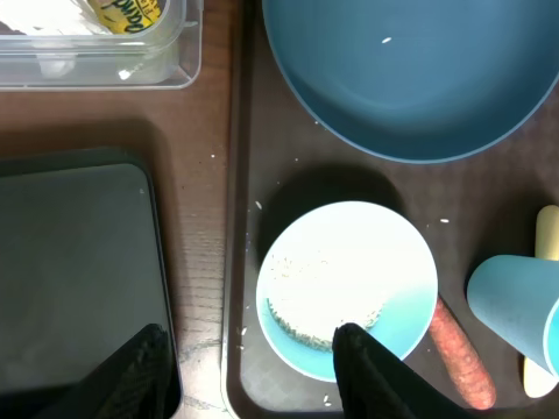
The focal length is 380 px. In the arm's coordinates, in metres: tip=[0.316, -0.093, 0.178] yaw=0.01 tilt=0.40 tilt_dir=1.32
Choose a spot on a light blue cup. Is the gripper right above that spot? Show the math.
Light blue cup: at (544, 302)
Where the gripper would land: (220, 236)
Gap right in the image ≈ 0.185 m
Gap up in the image ≈ -0.027 m
Image right, in the arm's axes = (cos(yaw), sin(yaw)) = (cos(0.01), sin(0.01)) = (1.000, 0.010)
Image up, in the arm's axes = (-sin(yaw), cos(yaw)) = (-0.010, 1.000)
Move = gap right · image right + gap up · image up = 0.185 · (1.000, 0.010) + (-0.027) · (-0.010, 1.000) = (0.185, -0.025) m
Goal = tip + move = (0.316, -0.093) + (0.185, -0.025) = (0.501, -0.118) m
Distance to move = √(0.185² + (-0.025)²) = 0.187 m
Lined up (within 0.02 m)? 0.187 ≥ 0.02, so no
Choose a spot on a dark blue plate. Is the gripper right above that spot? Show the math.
Dark blue plate: at (423, 76)
Where the gripper would land: (220, 236)
Gap right in the image ≈ 0.147 m
Gap up in the image ≈ 0.120 m
Image right, in the arm's axes = (cos(yaw), sin(yaw)) = (cos(0.01), sin(0.01)) = (1.000, 0.010)
Image up, in the arm's axes = (-sin(yaw), cos(yaw)) = (-0.010, 1.000)
Move = gap right · image right + gap up · image up = 0.147 · (1.000, 0.010) + 0.120 · (-0.010, 1.000) = (0.146, 0.121) m
Goal = tip + move = (0.316, -0.093) + (0.146, 0.121) = (0.462, 0.028) m
Distance to move = √(0.146² + 0.121²) = 0.190 m
Lined up (within 0.02 m)? 0.190 ≥ 0.02, so no
